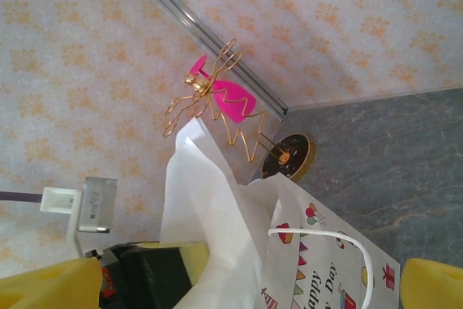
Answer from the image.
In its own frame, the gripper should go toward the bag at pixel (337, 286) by 9.4 centimeters right and 20.8 centimeters down.
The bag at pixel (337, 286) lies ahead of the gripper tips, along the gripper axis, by 17.9 centimeters.
